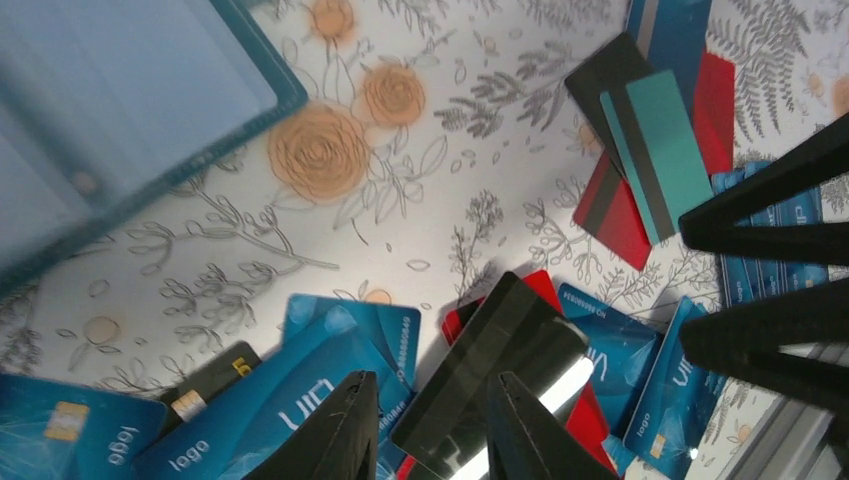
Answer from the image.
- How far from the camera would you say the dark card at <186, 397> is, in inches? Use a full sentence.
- Along the camera's viewing axis, the dark card at <186, 397> is 5.8 in out.
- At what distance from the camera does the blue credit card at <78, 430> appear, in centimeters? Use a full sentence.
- In this image, the depth of the blue credit card at <78, 430> is roughly 13.6 cm.
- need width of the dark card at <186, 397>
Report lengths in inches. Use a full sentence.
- Width-wise, the dark card at <186, 397> comes in at 0.5 in.
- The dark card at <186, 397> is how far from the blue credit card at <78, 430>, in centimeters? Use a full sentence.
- The blue credit card at <78, 430> and the dark card at <186, 397> are 3.1 cm apart.
